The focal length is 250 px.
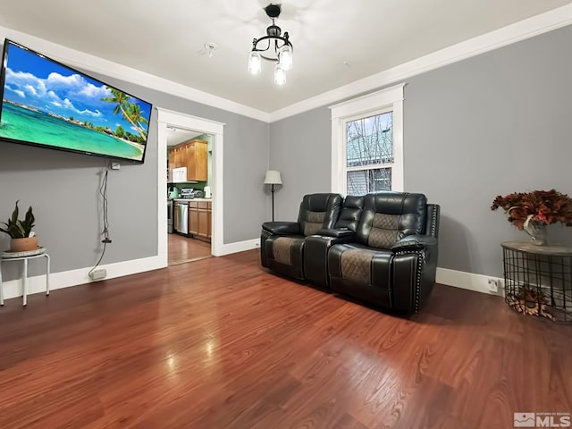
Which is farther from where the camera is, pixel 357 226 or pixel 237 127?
pixel 237 127

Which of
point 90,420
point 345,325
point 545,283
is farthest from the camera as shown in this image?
point 545,283

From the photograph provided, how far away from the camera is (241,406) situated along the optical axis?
1.15 metres

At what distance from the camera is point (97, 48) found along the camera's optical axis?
2682mm

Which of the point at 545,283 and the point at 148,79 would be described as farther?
the point at 148,79

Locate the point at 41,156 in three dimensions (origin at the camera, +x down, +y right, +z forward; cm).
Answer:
(-59, -249, 253)

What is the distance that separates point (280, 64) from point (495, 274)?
9.53 ft

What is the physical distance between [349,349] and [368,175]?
8.45 feet

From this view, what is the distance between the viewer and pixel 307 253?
2707mm

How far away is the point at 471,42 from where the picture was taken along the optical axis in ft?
8.39

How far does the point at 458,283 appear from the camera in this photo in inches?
107

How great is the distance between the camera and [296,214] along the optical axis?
4414 mm

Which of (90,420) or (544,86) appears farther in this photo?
(544,86)

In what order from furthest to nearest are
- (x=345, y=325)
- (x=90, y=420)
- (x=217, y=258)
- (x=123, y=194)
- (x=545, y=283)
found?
(x=217, y=258), (x=123, y=194), (x=545, y=283), (x=345, y=325), (x=90, y=420)

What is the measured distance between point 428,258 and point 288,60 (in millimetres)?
2021

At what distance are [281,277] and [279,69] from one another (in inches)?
87.3

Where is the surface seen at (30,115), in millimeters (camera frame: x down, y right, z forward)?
(-841, -2172, 2115)

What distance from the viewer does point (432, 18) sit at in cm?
225

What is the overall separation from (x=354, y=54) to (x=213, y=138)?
240 centimetres

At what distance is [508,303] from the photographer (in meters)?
2.23

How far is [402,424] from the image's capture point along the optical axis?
1.05m

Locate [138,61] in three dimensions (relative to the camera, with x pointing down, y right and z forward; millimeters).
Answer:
(-1807, -1744, 2930)

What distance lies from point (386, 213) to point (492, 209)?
923mm
